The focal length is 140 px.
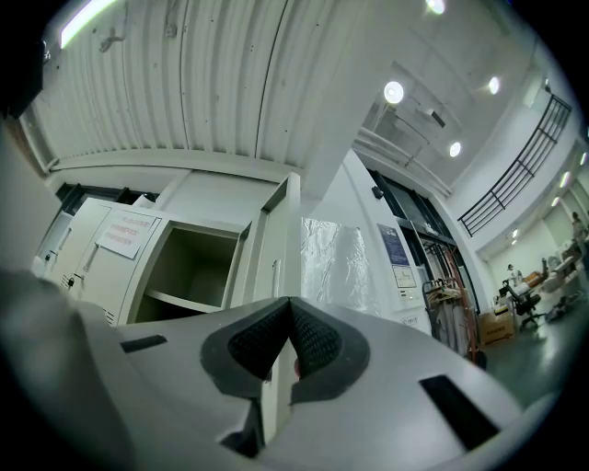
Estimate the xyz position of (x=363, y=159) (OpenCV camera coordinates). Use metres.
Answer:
(1.741, -1.757, 2.966)

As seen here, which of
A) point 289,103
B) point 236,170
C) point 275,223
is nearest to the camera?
point 275,223

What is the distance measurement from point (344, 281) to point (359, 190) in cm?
157.2

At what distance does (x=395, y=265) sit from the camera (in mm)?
1073

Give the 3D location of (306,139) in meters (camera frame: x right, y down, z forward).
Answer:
(0.127, -0.821, 1.106)

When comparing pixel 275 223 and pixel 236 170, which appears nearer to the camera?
pixel 275 223

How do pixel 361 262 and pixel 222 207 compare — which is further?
pixel 222 207

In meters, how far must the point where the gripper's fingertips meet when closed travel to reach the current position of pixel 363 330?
0.07

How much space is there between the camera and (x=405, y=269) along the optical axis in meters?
1.07

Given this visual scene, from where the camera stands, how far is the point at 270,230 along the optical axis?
0.810 ft

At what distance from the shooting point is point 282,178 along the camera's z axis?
123.3cm

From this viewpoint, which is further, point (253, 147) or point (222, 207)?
point (253, 147)

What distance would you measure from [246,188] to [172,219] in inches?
35.41

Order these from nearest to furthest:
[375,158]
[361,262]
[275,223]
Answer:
1. [275,223]
2. [361,262]
3. [375,158]

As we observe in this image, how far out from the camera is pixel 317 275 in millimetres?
414

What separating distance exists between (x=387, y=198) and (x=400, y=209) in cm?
43.0

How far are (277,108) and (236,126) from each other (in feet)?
1.30

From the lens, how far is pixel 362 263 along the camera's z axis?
489mm

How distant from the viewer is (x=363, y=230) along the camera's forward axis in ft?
4.06

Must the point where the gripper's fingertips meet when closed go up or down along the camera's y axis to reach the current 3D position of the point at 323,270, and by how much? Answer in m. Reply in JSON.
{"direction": "down", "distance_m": 0.074}

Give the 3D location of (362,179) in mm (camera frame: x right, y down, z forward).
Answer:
(1053, -774, 1887)

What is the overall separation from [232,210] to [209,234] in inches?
26.34

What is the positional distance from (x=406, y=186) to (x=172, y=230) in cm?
501.6

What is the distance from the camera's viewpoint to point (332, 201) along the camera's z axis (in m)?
1.37

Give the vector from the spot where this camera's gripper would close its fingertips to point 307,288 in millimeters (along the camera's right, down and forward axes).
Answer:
(53, 111, 275)

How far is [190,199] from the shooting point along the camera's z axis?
96.7 cm

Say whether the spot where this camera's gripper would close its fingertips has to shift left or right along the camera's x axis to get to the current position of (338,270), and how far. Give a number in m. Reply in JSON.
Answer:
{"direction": "right", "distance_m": 0.163}
